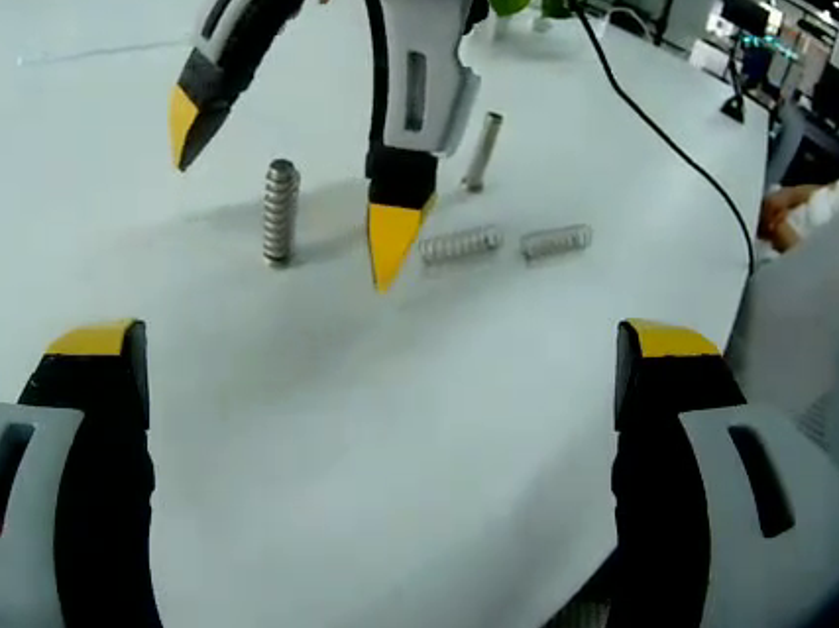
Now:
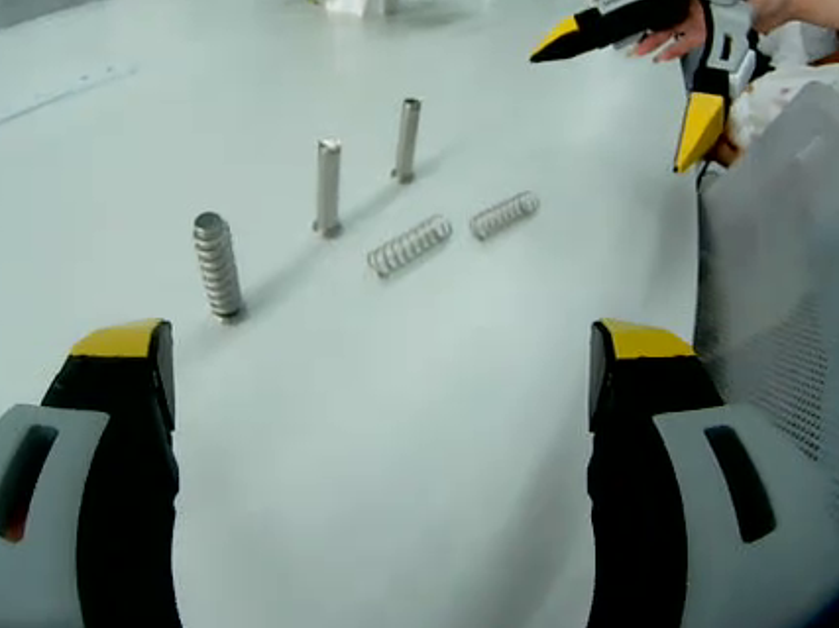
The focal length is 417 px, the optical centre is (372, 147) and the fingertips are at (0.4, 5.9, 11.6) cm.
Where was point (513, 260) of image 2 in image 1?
[556, 285]
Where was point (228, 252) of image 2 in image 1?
[293, 199]
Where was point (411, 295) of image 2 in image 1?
[450, 288]
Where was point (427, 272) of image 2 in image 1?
[471, 274]
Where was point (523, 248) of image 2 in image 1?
[567, 277]
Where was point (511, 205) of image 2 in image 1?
[565, 234]
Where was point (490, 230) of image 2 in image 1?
[538, 252]
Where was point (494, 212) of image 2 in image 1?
[546, 236]
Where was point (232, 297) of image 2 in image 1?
[285, 243]
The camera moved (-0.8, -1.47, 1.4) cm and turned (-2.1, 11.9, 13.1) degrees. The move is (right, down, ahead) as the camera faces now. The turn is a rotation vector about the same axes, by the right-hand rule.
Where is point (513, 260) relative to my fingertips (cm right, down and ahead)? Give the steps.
In image 1: (556, 285)
Lens distortion: too large to triangulate
Depth ≈ 22.9 cm
Right of the camera ≈ 8.3 cm
Down from the camera ≈ 6.6 cm
Offset = (right, down, depth) - fingertips = (8.3, 6.6, 22.9) - (0.4, 5.9, 11.6) = (7.9, 0.7, 11.3) cm
If I closed now, would that point be between the fingertips? no
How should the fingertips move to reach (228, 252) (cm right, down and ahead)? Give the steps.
In image 1: (293, 199)
Lens distortion: too large to triangulate
Depth ≈ 16.2 cm
Right of the camera ≈ -6.0 cm
Down from the camera ≈ 4.4 cm
Offset = (right, down, depth) - fingertips = (-6.0, 4.4, 16.2) - (0.4, 5.9, 11.6) = (-6.4, -1.5, 4.6) cm
If I closed now, would that point be between the fingertips? no
